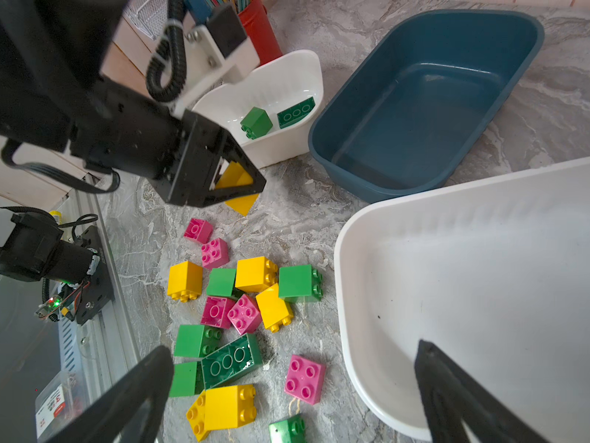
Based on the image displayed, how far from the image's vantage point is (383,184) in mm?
308

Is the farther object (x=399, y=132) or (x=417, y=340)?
(x=399, y=132)

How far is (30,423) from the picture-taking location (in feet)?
1.194

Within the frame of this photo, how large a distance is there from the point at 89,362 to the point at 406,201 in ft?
1.604

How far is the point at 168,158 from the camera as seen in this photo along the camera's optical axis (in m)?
0.186

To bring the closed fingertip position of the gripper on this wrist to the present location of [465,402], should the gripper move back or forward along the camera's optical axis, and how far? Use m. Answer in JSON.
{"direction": "back", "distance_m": 0.024}

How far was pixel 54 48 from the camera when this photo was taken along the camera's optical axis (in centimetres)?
10.0

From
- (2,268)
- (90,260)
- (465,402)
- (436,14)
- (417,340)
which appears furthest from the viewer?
(90,260)

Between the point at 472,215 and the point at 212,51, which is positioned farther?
the point at 472,215

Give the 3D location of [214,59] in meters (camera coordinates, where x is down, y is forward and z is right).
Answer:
(-0.114, 0.182, -0.060)

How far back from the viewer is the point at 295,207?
34.9 cm

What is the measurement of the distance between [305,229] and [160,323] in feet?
0.802

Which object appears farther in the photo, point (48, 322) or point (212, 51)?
point (48, 322)

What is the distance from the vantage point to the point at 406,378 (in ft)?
0.729

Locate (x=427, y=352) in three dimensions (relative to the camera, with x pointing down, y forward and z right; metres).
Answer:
(0.043, 0.089, 0.047)

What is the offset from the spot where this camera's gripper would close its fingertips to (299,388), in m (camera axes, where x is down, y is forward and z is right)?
(0.099, 0.141, 0.006)

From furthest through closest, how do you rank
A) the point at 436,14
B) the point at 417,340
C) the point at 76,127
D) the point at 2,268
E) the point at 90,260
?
the point at 90,260
the point at 2,268
the point at 436,14
the point at 417,340
the point at 76,127

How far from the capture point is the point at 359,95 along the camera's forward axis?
0.337 metres

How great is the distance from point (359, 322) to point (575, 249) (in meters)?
0.194

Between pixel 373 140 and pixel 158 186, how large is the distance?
0.899 ft

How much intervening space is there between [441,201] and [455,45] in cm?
23.4

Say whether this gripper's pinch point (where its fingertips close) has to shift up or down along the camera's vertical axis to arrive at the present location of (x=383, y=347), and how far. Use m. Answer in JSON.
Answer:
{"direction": "down", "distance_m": 0.063}

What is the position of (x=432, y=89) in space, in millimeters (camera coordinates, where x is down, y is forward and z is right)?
(-170, 340, 189)

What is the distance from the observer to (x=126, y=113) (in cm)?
15.9

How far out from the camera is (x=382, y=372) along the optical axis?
0.228 m

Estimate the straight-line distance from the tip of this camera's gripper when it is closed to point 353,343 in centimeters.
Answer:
12.4

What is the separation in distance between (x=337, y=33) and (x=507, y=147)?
37.7 centimetres
